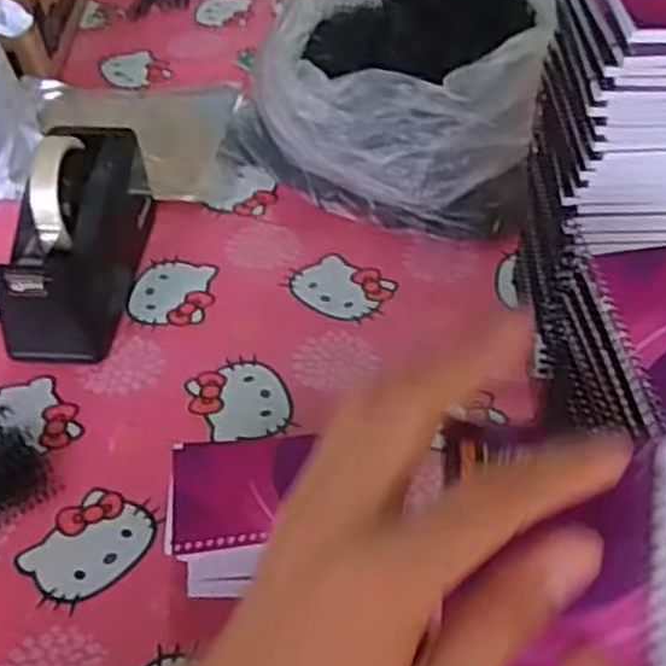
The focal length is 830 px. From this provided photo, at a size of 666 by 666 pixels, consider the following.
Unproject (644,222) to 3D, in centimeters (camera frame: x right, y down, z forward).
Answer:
(20.3, -7.1, 53.3)

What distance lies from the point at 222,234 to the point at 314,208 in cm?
9.1

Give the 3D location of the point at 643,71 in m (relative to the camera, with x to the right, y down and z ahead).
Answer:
(0.168, -0.140, 0.448)

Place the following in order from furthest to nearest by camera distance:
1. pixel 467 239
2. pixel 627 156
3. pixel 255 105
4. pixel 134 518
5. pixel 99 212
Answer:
pixel 255 105 → pixel 467 239 → pixel 99 212 → pixel 134 518 → pixel 627 156

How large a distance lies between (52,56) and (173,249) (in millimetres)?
381

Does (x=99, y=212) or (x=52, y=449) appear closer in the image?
(x=52, y=449)

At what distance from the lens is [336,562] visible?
0.217 metres

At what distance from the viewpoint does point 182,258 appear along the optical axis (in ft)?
2.531

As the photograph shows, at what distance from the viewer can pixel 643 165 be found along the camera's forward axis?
1.648 ft

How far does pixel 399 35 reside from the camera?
0.762m

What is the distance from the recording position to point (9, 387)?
0.670 meters

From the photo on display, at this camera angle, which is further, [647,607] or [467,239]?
[467,239]

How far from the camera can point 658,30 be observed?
43.7cm

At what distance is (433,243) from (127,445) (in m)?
0.330

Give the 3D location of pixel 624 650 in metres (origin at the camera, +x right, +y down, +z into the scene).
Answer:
(0.091, 0.100, 0.248)

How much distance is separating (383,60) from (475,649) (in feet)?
2.091

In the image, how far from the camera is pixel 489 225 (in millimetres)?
755

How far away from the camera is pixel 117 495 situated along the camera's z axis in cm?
59.2

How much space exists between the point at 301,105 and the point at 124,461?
34.2cm

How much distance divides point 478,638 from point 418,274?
544 millimetres

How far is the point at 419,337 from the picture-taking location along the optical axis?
0.698 m

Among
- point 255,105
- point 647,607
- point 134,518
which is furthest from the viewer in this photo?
point 255,105

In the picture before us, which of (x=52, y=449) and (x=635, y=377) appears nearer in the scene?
(x=635, y=377)
